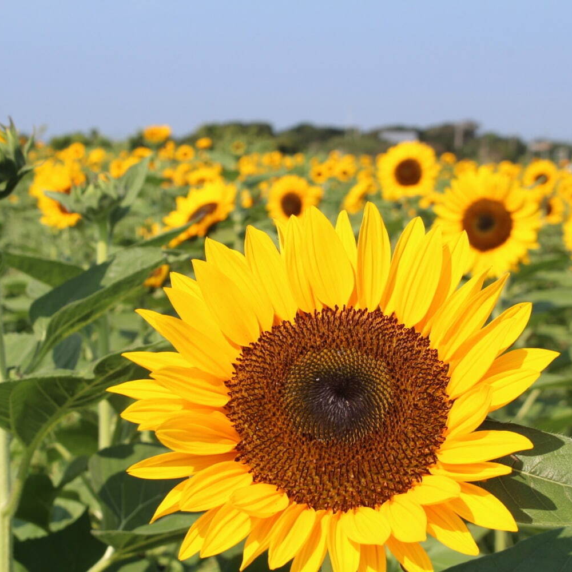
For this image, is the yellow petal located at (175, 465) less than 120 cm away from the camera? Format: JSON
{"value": true}
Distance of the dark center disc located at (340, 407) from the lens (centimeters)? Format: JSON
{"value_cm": 52.8}
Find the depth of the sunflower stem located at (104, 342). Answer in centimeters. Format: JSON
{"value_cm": 87.9}
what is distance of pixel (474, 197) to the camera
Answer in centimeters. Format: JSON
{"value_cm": 130.0}
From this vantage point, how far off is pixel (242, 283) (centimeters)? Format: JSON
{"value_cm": 54.2}
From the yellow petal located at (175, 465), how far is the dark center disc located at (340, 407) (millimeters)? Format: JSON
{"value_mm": 79}
